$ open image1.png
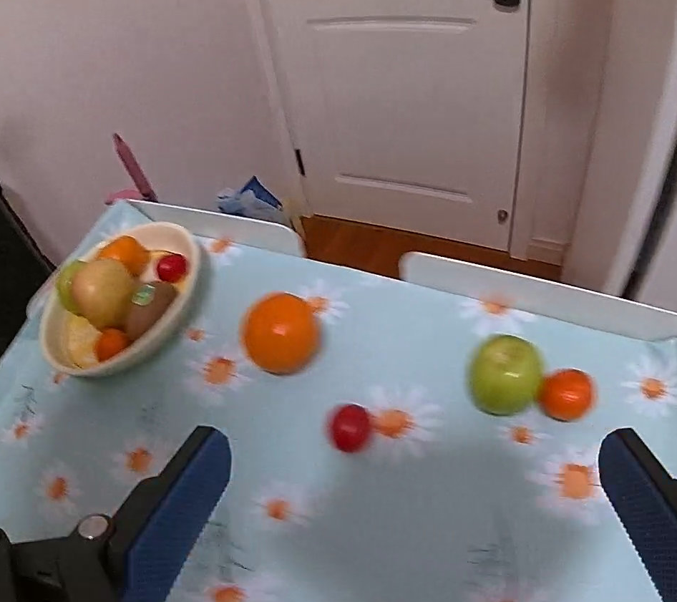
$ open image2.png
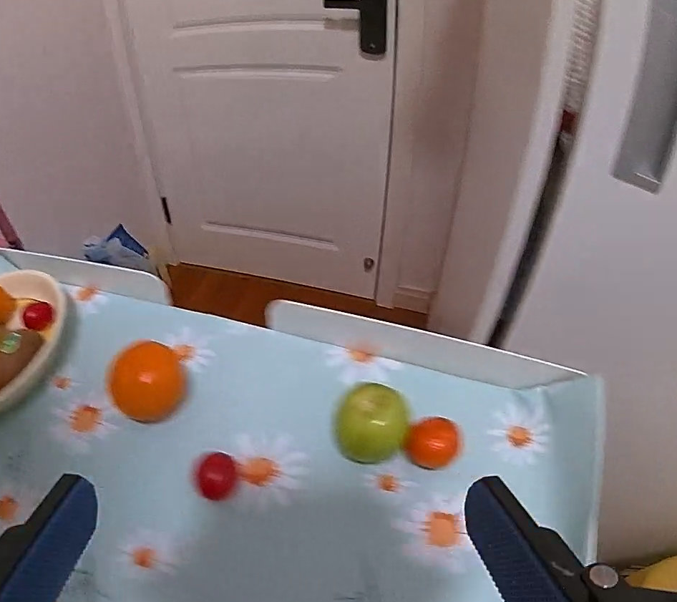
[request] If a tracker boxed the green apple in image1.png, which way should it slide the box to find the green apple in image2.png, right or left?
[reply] left
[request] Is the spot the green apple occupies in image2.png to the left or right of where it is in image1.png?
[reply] left
